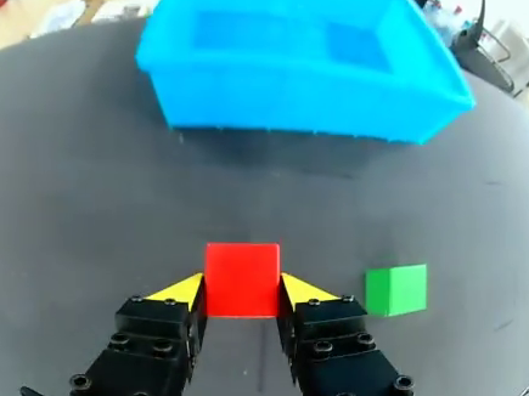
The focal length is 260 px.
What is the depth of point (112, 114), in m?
0.185
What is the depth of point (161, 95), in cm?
14.6
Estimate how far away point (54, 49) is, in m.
0.220
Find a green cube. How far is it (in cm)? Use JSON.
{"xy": [398, 290], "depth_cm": 11.9}
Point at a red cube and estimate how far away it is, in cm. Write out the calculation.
Location: (242, 278)
Edges: (204, 280), (279, 280)
Size in the image = 279 - 204 = 75 px
True size ≈ 3.4 cm
Depth = focal length · true size / size in the image = 260 · 3.4 / 75 = 11.8 cm
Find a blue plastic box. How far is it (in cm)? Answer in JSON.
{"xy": [292, 107], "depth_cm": 15.8}
